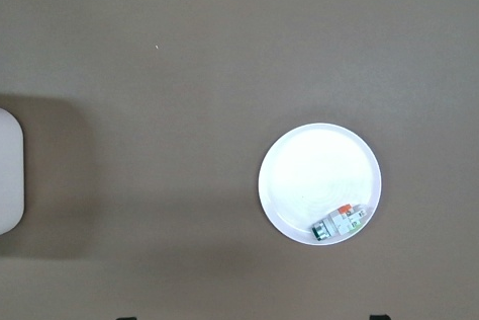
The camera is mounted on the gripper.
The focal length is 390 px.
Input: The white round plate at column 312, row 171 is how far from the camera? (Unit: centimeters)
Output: 59.8 cm.
